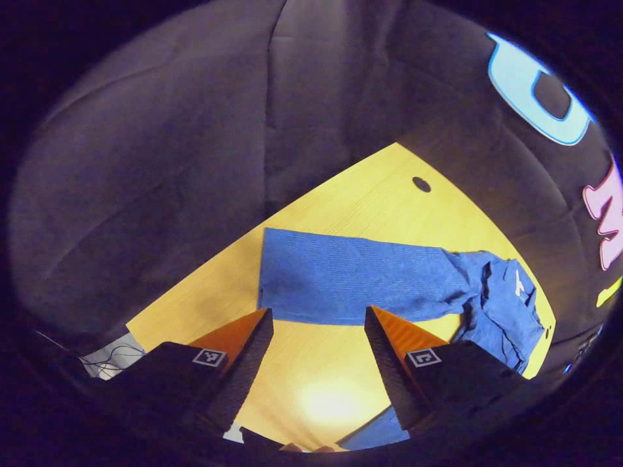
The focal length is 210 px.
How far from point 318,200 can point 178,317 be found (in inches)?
11.89

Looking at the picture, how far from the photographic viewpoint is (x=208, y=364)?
0.062 metres

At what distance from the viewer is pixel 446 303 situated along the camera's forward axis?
0.276 meters

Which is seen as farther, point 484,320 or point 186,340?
point 484,320

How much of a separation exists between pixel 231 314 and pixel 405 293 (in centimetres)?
25.5

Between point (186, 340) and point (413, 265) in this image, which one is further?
point (413, 265)

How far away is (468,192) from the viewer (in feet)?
1.444

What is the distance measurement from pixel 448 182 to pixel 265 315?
576 mm

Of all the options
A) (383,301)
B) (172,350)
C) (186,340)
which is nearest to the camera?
(172,350)

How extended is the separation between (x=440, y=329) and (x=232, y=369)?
332 millimetres

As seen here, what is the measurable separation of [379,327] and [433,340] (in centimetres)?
3.7

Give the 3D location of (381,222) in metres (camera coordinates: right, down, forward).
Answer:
(0.125, -0.024, 0.354)

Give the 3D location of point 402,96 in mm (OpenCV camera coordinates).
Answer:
(214, -380, 361)

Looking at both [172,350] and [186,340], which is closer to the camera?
[172,350]

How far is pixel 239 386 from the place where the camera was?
0.213 ft

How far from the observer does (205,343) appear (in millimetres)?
85

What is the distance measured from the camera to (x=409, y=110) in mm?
384

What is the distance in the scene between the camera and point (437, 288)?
0.295 metres

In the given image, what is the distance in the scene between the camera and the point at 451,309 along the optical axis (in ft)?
0.895

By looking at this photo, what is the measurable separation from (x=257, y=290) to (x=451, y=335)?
33.1cm

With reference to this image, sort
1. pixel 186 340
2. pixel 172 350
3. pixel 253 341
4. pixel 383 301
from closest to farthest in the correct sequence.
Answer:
1. pixel 172 350
2. pixel 253 341
3. pixel 186 340
4. pixel 383 301

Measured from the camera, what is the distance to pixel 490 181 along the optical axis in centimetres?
36.8

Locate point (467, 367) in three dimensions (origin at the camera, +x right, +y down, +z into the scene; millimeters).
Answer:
(62, 60, 47)
